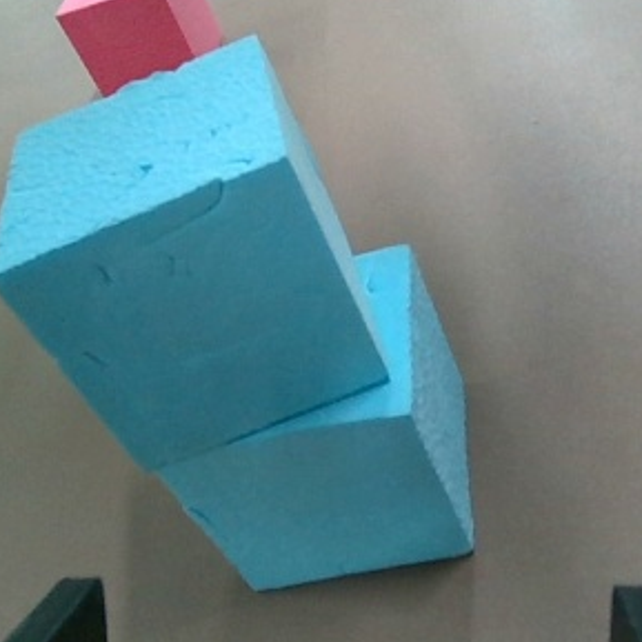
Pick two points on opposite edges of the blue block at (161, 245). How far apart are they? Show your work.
Actual size ≈ 8.1 cm
Edge pixels: (104, 99), (237, 436)
Apparent size = √((237 - 104)² + (436 - 99)²) = 362 px
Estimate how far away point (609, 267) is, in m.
0.285
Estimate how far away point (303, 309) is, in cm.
17.6
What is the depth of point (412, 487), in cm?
20.9
